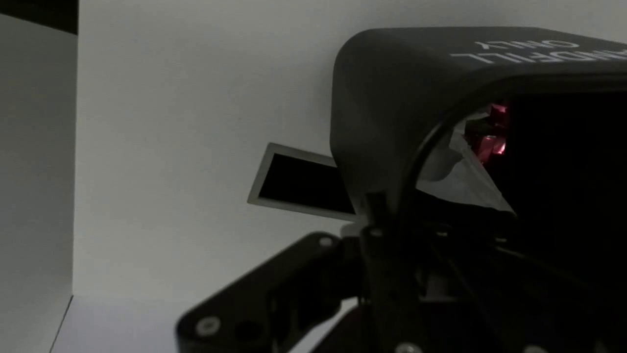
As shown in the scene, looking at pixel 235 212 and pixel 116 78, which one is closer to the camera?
pixel 116 78

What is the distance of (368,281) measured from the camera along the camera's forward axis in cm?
9.4

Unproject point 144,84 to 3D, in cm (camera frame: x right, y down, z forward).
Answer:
(-12.4, -6.8, 25.9)

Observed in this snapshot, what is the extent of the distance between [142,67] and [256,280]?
0.212 metres

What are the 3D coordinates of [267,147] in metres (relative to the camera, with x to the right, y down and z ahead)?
(-0.042, -0.027, 0.311)

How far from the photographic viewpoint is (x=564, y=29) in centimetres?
29.3

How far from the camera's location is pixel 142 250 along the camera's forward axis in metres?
0.361

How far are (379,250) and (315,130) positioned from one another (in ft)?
0.677

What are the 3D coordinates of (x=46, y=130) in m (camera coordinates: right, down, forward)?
(-0.502, -0.088, 0.670)

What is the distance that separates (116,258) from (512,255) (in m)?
0.365

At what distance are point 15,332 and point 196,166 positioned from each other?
0.880 feet

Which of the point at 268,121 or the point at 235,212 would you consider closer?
the point at 268,121

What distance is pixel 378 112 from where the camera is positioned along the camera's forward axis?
16.1 cm

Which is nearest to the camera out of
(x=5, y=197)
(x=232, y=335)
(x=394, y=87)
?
(x=232, y=335)

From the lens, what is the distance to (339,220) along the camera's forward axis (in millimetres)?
386

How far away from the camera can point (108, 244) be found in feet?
1.138

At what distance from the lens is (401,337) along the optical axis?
0.073m

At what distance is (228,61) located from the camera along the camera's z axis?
0.259 meters

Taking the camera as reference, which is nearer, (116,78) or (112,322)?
(116,78)

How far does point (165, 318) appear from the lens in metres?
0.417

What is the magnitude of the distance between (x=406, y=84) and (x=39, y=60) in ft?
2.940

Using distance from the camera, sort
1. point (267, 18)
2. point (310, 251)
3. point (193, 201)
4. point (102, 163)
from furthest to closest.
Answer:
point (193, 201) > point (102, 163) > point (267, 18) > point (310, 251)

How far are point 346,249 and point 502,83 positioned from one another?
0.075 metres
